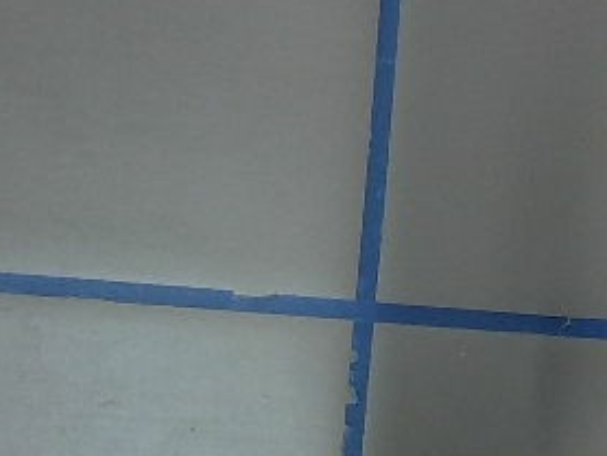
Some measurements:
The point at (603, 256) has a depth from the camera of 0.487 metres.
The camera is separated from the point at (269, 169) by 0.494 metres.
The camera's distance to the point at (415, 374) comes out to 0.491 metres.
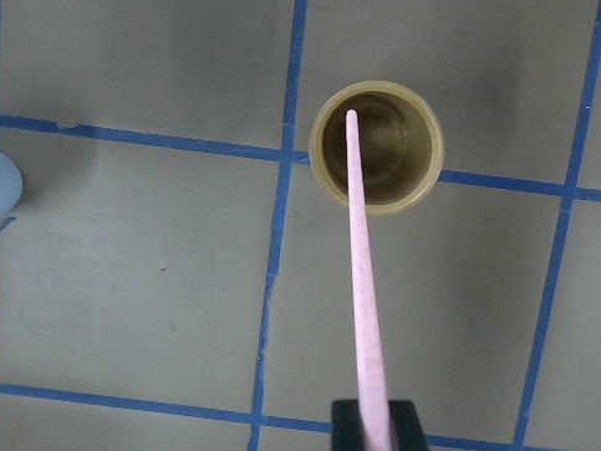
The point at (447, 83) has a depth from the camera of 0.459 metres.
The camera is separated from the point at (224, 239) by 0.494 metres.
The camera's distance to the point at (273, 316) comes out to 0.503 metres.
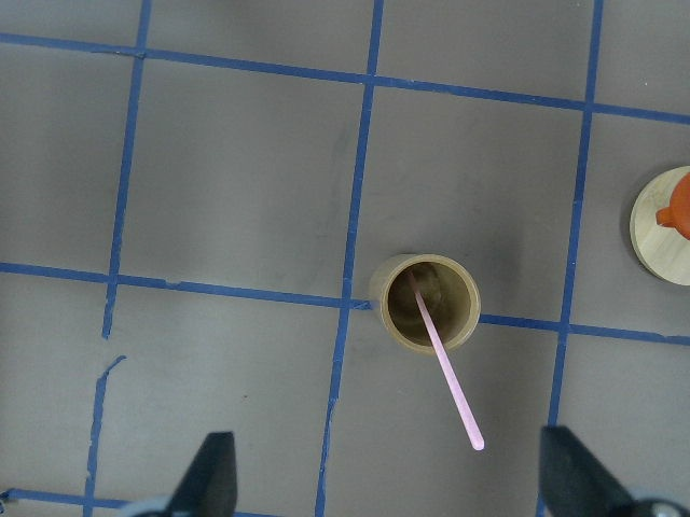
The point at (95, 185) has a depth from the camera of 0.521 metres.
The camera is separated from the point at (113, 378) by 0.525 metres.
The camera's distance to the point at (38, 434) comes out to 0.524 metres.
